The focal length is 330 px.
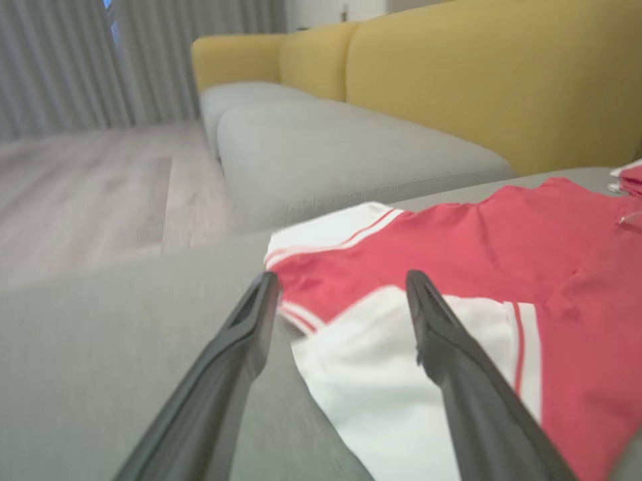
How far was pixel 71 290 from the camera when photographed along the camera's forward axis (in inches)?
11.28

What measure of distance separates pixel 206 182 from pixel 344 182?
1238mm

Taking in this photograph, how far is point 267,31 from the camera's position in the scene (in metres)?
3.135

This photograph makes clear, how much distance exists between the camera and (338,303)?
221 mm

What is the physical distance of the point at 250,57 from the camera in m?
2.395

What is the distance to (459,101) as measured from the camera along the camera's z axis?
0.864 meters

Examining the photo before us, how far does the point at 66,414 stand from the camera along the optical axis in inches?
6.85

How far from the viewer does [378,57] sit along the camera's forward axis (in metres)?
1.230

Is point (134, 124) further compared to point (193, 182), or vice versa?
point (134, 124)

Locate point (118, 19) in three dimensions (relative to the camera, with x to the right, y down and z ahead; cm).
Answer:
(-167.1, -182.9, 276.1)

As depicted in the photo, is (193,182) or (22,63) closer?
(193,182)

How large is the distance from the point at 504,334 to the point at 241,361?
0.161 meters

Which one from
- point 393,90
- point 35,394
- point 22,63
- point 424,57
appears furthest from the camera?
point 22,63

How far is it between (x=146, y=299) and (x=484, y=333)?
246 mm

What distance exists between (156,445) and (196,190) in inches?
63.28

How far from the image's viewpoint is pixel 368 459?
5.57 inches

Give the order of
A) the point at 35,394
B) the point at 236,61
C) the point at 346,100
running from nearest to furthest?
the point at 35,394 < the point at 346,100 < the point at 236,61

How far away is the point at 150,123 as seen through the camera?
122.36 inches

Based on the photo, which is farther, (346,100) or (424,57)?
(346,100)

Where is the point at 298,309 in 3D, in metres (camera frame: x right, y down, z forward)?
(-0.015, 0.046, 0.217)

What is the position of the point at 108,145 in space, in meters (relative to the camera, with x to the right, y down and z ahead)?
(-1.537, -0.689, 2.435)

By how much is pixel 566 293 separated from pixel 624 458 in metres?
0.099

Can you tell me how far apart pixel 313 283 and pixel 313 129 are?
67.1cm
